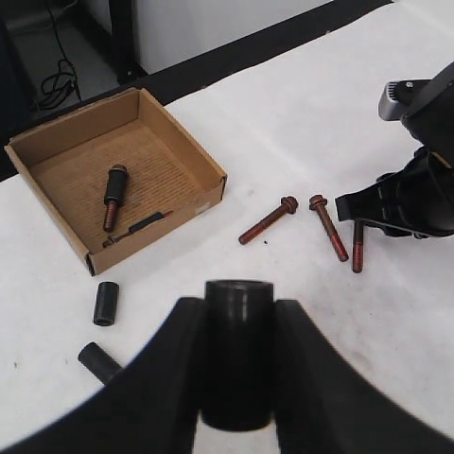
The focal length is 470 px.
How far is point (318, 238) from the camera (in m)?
0.469
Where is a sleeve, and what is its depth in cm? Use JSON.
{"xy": [235, 364], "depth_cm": 10.7}
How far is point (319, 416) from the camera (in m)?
0.068
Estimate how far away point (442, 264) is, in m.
0.464
